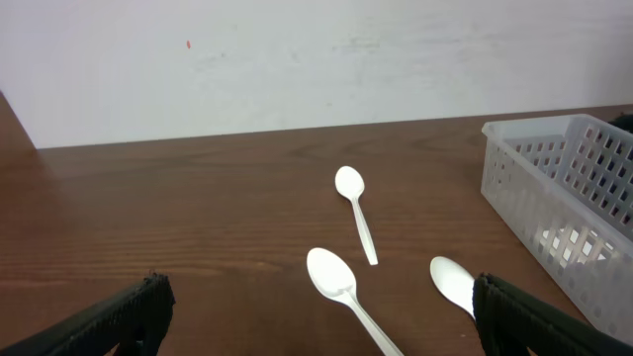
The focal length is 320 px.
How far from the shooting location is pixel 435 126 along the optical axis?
22.85 inches

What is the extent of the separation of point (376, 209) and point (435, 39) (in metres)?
0.32

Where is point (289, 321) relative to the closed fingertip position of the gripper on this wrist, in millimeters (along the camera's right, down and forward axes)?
(-24, 88, 177)

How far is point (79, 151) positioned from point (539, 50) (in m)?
0.84

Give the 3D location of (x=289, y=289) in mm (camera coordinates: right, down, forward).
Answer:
(-28, 104, 301)

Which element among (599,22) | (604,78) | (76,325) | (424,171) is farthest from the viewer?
(604,78)

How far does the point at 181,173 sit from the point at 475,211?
0.42 m

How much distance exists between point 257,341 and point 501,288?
229 mm

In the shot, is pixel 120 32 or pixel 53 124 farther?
pixel 53 124

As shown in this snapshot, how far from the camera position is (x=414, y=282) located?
0.977ft

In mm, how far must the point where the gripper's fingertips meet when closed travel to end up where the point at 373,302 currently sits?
209

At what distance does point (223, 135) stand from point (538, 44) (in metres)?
0.57

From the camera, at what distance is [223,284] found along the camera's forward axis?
0.31 m

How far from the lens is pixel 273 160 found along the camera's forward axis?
514mm

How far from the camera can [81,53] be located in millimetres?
531

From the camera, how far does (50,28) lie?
1.681ft

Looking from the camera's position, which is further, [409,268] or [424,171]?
[424,171]

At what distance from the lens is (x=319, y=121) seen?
593mm

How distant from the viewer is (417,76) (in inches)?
21.76

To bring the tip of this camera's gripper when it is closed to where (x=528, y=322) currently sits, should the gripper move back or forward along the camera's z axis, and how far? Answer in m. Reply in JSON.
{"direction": "back", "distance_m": 0.026}

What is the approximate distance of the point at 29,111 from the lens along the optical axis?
0.58 metres

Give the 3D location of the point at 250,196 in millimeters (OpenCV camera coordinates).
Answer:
(-92, 23, 434)

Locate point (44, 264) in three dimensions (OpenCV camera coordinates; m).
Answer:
(-0.305, 0.095, 0.352)

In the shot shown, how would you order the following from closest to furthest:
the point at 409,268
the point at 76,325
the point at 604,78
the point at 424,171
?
the point at 76,325, the point at 409,268, the point at 424,171, the point at 604,78

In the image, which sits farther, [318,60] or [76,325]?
[318,60]

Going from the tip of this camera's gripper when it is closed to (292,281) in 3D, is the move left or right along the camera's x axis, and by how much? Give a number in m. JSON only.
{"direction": "left", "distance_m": 0.024}
